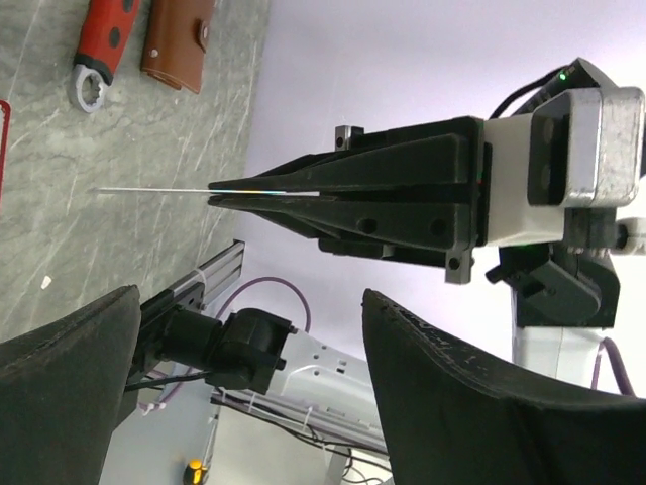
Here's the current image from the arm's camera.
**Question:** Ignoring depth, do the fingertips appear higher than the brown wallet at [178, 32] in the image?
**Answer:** No.

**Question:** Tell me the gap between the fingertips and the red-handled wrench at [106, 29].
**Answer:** 9.3 in.

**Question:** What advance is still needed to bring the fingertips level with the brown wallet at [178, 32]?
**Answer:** 11.4 in.

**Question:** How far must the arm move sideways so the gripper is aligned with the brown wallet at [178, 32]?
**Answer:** 2.9 in to the left.

